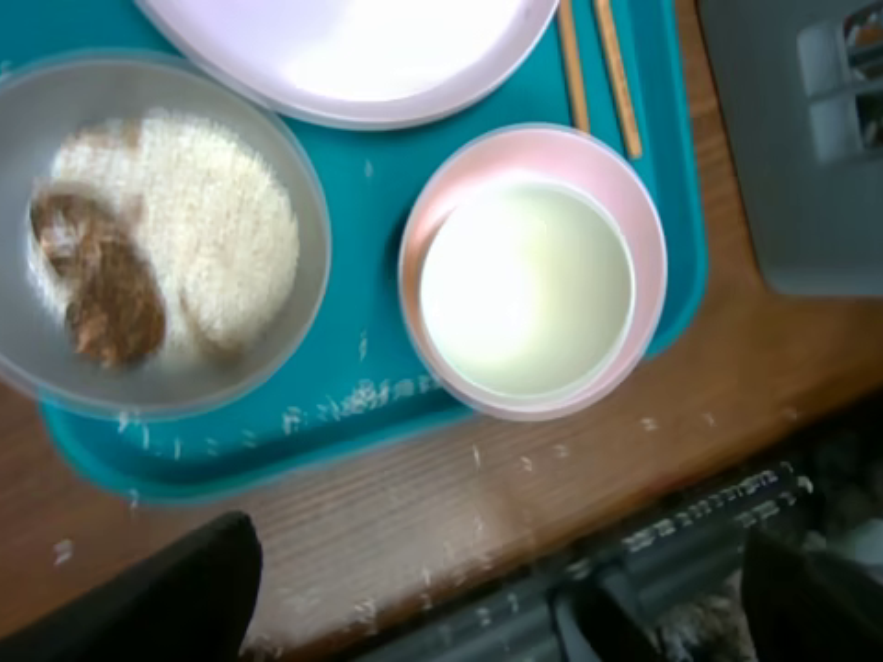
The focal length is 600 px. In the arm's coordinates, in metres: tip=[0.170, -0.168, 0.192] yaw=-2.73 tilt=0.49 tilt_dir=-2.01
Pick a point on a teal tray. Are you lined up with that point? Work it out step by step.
Teal tray: at (352, 396)
Where the gripper would land: (345, 351)
Gap right in the picture: about 0.003 m
Gap up in the picture: about -0.021 m
Picture right, in the arm's axes = (cos(yaw), sin(yaw)) = (cos(-2.73), sin(-2.73)) = (-0.916, -0.400)
Picture up, in the arm's axes = (-sin(yaw), cos(yaw)) = (0.400, -0.916)
Move = gap right * picture right + gap up * picture up = 0.003 * (-0.916, -0.400) + (-0.021) * (0.400, -0.916) = (-0.011, 0.018) m
Goal = tip + move = (0.170, -0.168) + (-0.011, 0.018) = (0.159, -0.150) m
Distance to move = sqrt((-0.011)^2 + 0.018^2) = 0.021 m
Lined up (within 0.02 m)? 0.021 >= 0.02, so no
